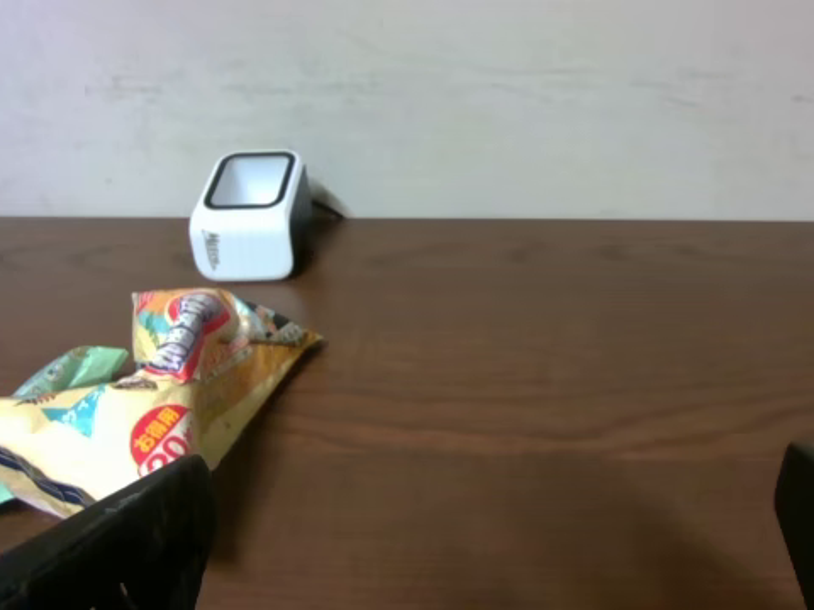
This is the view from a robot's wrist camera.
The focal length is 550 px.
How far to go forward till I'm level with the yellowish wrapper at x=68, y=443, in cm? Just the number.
10.9
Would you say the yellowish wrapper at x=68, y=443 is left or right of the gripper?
left
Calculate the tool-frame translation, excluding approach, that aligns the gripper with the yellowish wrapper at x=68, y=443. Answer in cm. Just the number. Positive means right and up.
[-17.5, -7.6]
